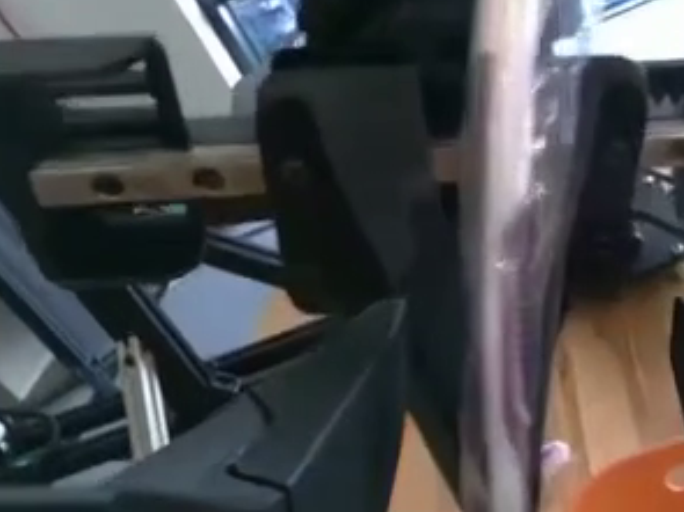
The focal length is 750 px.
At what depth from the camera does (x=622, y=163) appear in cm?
14.5

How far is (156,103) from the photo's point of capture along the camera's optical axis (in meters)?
0.162

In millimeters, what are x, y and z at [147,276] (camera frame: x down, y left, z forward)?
(4, 45, 190)

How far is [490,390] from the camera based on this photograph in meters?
0.102

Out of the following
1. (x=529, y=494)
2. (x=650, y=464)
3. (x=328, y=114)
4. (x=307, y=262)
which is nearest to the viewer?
(x=529, y=494)

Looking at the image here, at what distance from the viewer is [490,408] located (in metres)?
0.102

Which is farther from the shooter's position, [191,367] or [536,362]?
[191,367]

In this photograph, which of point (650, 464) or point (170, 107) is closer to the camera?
point (170, 107)

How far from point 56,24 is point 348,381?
375.4cm

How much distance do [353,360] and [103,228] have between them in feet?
0.375

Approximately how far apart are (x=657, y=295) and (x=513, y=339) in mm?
465

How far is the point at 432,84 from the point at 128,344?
1.739 feet

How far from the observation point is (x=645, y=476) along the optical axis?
33.2 cm

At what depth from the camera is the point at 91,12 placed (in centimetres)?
344.9

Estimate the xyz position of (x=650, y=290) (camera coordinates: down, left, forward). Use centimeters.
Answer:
(2.7, -22.7, 52.7)

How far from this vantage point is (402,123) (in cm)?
13.9

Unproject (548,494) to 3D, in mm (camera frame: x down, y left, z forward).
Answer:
(141, -122, 440)

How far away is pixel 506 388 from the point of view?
102 millimetres

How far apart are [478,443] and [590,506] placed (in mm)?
264

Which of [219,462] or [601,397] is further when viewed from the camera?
[601,397]

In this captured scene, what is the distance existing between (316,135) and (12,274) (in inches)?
109.53

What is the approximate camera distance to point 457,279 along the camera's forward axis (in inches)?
4.89

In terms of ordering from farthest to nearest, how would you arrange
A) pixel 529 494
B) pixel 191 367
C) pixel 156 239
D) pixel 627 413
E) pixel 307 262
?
pixel 191 367, pixel 627 413, pixel 156 239, pixel 307 262, pixel 529 494
